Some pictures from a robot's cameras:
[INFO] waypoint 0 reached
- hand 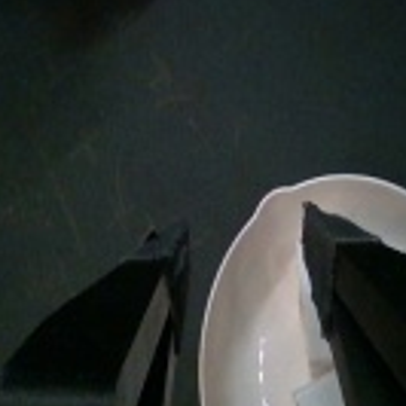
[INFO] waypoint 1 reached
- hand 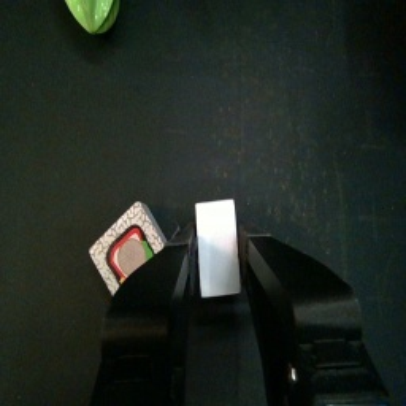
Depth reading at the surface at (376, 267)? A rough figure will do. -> 17 centimetres
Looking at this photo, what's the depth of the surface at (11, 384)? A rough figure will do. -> 15 centimetres
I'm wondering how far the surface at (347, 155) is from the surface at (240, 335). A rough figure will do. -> 13 centimetres
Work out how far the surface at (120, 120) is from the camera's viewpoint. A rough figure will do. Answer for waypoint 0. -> 27 centimetres
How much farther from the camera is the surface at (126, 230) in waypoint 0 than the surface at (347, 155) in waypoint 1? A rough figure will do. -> 7 centimetres
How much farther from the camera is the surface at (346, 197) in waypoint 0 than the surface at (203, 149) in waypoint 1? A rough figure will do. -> 3 centimetres
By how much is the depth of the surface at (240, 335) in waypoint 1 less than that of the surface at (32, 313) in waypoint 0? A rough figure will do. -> 9 centimetres
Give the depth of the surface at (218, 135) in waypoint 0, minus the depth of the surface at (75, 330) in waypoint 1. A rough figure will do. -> 10 centimetres
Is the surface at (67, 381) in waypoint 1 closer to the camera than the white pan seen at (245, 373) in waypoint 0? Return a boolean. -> true
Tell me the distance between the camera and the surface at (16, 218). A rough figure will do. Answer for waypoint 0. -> 27 centimetres
